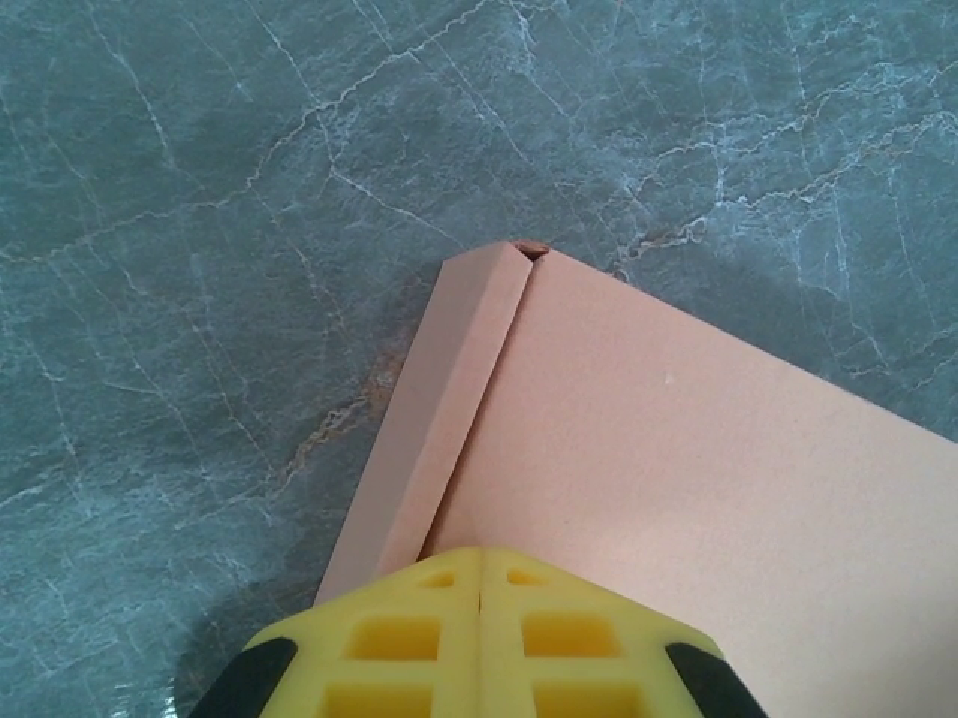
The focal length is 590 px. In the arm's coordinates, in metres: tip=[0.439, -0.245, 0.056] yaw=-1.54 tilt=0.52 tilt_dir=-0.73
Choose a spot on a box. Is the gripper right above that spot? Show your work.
Box: pixel (574, 425)
Going straight down, the gripper lands at: (412, 500)
Gap right in the image ~ 0.017 m
Gap up in the image ~ 0.022 m
Image right, in the arm's axes = (cos(yaw), sin(yaw)) = (cos(-1.54), sin(-1.54)) = (0.031, -1.000)
Image up, in the arm's axes = (-sin(yaw), cos(yaw)) = (1.000, 0.031)
Move = gap right * image right + gap up * image up = 0.017 * (0.031, -1.000) + 0.022 * (1.000, 0.031) = (0.023, -0.016) m
Goal = tip + move = (0.439, -0.245) + (0.023, -0.016) = (0.462, -0.261) m
Length of the move = sqrt(0.023**2 + (-0.016)**2) = 0.028 m
Lined up (within 0.02 m)? 0.028 >= 0.02, so no
